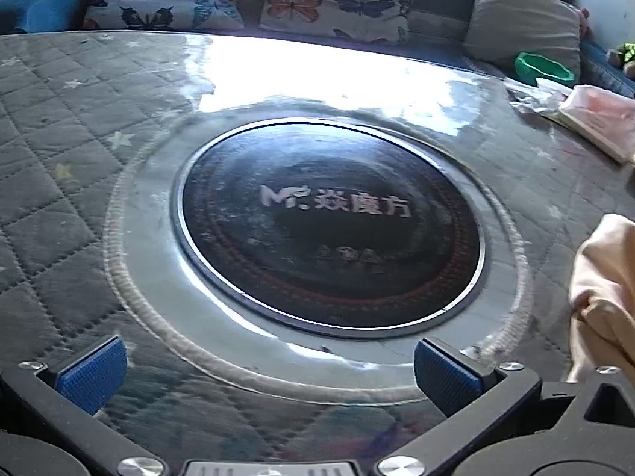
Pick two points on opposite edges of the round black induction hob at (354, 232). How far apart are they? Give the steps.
True size ≈ 21.8 cm
Endpoints: (180, 199), (481, 256)
Apparent size = √((481 − 180)² + (256 − 199)²) = 306 px
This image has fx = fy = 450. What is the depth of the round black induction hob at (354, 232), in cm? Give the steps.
Distance = focal length × true size / apparent size = 450 × 21.8 / 306 = 32.1 cm
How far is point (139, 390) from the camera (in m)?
0.196
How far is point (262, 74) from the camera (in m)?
0.472
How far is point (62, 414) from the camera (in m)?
0.074
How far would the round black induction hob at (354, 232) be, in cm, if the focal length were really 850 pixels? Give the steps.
Distance = focal length × true size / apparent size = 850 × 21.8 / 306 = 60.6 cm
